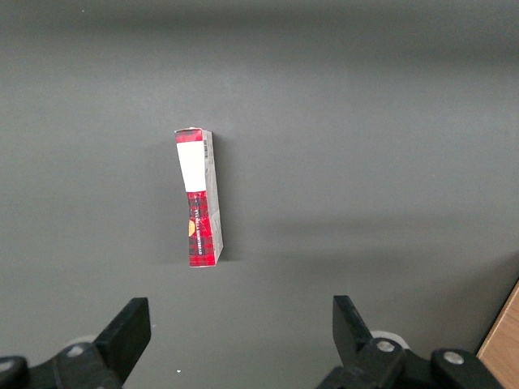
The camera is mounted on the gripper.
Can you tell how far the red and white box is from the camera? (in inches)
17.3 inches.

